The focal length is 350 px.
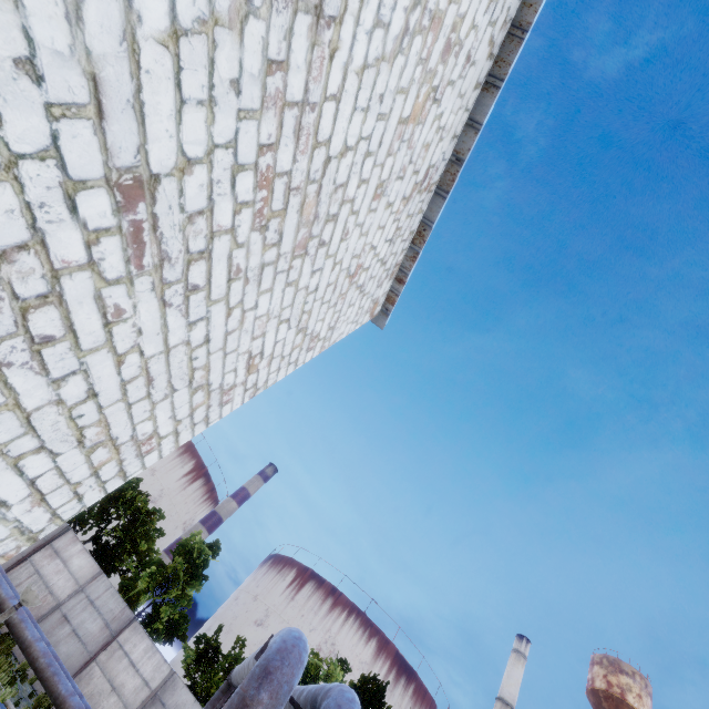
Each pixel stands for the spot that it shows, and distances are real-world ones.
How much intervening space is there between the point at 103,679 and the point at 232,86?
22.4m

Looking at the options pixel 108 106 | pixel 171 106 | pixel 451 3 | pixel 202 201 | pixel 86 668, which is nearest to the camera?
pixel 108 106

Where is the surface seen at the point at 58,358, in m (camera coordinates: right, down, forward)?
(-2.45, 0.03, 2.93)

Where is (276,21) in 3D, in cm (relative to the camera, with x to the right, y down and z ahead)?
(-57, -243, 259)

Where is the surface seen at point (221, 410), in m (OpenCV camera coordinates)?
(-2.16, 0.91, 5.75)

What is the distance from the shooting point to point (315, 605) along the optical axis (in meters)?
72.9

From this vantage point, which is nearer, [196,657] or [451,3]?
[451,3]

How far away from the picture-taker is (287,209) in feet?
13.0

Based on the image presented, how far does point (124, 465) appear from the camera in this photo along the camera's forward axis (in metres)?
4.63

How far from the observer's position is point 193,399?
4.90m

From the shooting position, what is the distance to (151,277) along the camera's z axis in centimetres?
314

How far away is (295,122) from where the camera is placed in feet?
10.8

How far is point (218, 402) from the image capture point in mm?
5523

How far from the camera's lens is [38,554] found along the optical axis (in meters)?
17.2

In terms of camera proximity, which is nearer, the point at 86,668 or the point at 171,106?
the point at 171,106

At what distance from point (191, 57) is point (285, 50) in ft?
2.72

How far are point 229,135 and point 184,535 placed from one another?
84.2 m

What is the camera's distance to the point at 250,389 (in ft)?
20.1

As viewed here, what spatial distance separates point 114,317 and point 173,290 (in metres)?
0.56

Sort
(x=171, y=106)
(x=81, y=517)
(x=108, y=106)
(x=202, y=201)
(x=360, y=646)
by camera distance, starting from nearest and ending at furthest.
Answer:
(x=108, y=106) < (x=171, y=106) < (x=202, y=201) < (x=81, y=517) < (x=360, y=646)

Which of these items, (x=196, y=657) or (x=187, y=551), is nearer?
(x=196, y=657)

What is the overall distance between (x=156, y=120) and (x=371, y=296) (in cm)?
577

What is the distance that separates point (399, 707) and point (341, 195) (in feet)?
299
